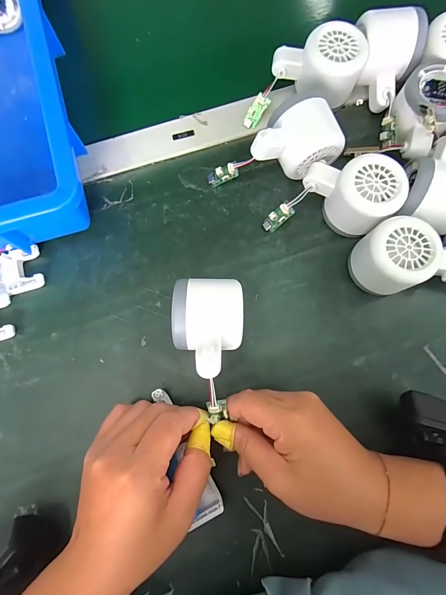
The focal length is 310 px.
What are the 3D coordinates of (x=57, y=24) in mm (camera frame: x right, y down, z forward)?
(-223, -368, 414)

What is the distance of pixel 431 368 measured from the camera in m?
0.28

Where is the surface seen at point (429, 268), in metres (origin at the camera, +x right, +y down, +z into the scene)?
(0.165, -0.023, 0.245)

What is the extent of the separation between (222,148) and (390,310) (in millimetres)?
233

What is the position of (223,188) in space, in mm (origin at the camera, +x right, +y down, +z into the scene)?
(0, -112, 314)

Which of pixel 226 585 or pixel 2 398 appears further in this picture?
pixel 2 398

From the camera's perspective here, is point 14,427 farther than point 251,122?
No

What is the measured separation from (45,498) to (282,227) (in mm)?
319

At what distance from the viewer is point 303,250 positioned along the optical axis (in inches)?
11.90

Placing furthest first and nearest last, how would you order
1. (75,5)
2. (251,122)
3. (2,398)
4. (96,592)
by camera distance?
(75,5)
(251,122)
(2,398)
(96,592)

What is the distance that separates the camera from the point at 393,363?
0.28m

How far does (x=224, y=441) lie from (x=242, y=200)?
0.22m

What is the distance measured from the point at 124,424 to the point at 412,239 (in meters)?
0.27

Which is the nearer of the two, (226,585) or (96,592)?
(96,592)

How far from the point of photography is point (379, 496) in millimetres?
201

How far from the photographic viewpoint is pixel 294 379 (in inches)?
10.92

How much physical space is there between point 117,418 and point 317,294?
0.20 meters

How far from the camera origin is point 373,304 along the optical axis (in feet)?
0.95

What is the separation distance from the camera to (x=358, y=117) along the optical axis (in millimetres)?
330

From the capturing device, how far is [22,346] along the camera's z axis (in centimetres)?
28.1

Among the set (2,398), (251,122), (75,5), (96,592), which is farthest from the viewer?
(75,5)

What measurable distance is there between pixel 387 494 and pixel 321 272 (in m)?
0.18

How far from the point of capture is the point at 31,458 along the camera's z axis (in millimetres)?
262
